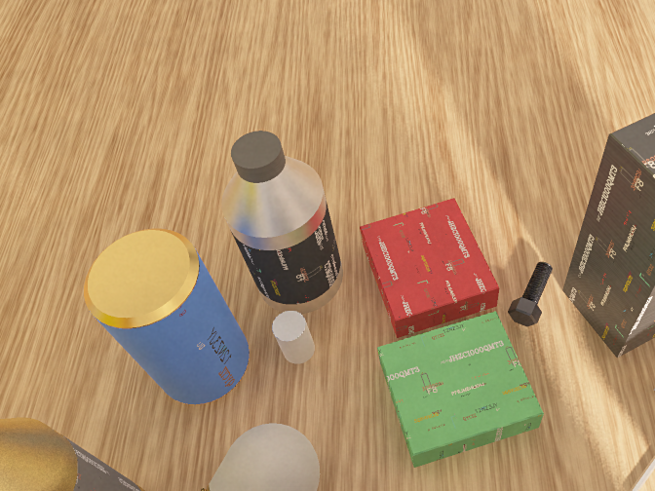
the spot at <286, 475> camera depth - 35.7 centimeters
foreground pick, the spot at <174, 396> vs the can at <168, 315> - the can at <168, 315>
Euclidean distance the spot at <174, 396> to the can at <168, 315> - 10.6 centimeters
the spot at <224, 201> z-depth - 41.2 centimeters
camera-to-spot at <324, 452> distance - 41.4 centimeters
